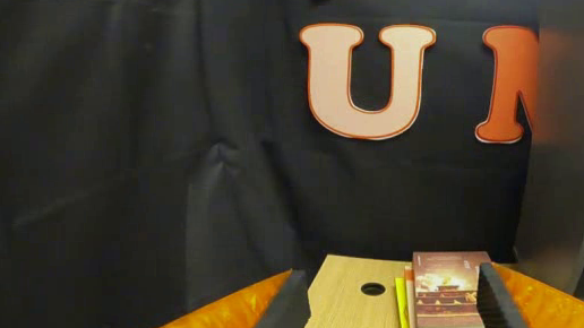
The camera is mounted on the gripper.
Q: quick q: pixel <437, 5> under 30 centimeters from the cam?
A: nope
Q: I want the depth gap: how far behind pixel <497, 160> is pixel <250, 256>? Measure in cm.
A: 27.9 centimeters
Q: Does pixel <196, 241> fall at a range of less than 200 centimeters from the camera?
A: yep
